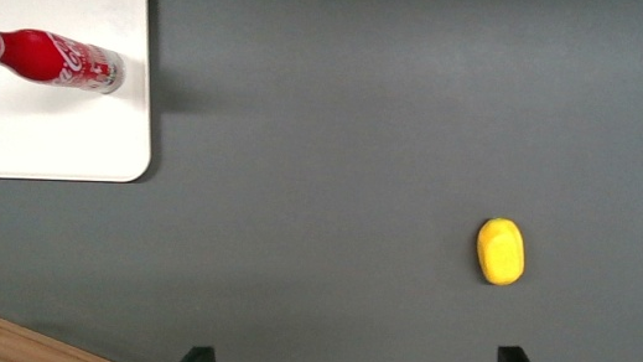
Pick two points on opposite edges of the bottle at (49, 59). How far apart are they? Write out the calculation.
True size ≈ 4.9 cm
Edge pixels: (45, 83), (54, 33)
Size in the image = √((54 − 45)² + (83 − 33)²) = 51 px
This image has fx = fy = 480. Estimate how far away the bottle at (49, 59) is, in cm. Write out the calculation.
Distance = focal length × true size ÷ size in the image = 480 × 4.9 ÷ 51 = 46.1 cm
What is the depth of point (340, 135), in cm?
57.4
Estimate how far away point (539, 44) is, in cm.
56.2
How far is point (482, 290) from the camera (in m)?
0.596
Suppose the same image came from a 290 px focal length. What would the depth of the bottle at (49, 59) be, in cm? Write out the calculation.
Distance = focal length × true size ÷ size in the image = 290 × 4.9 ÷ 51 = 27.9 cm
